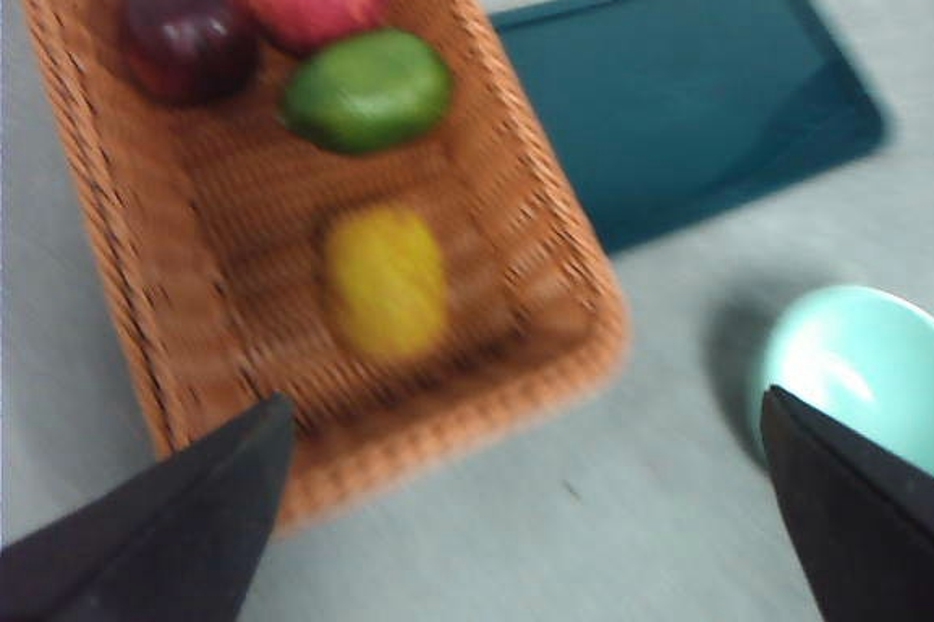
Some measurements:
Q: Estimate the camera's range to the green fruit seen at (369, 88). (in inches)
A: about 13.5 in
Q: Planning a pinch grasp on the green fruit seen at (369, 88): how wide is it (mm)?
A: about 55 mm
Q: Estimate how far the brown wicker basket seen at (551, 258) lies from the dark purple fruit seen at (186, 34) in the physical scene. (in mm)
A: about 192 mm
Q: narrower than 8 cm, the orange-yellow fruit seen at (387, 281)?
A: yes
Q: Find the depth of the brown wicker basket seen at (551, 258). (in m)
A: about 0.350 m
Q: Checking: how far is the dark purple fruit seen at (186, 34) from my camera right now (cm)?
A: about 32.8 cm
